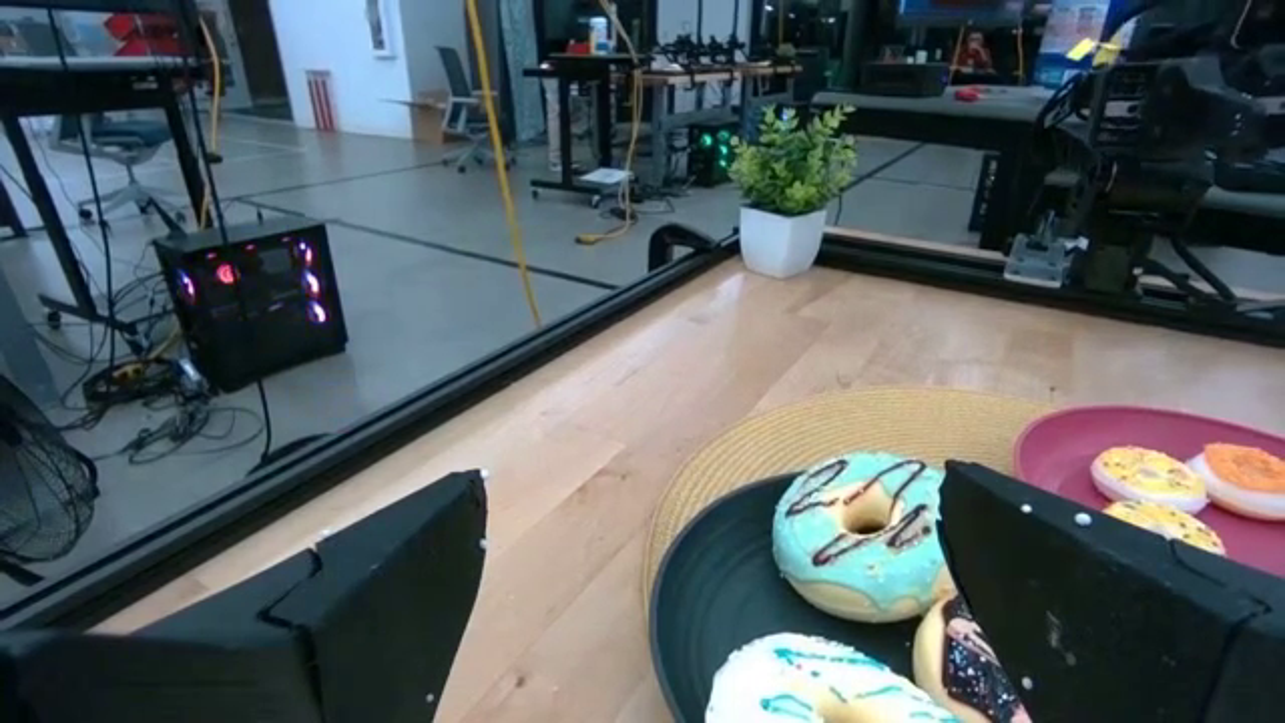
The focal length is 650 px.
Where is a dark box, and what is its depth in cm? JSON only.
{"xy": [253, 292], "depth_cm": 230.8}
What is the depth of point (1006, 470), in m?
0.374
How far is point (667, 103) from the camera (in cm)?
459.4
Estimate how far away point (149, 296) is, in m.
2.633
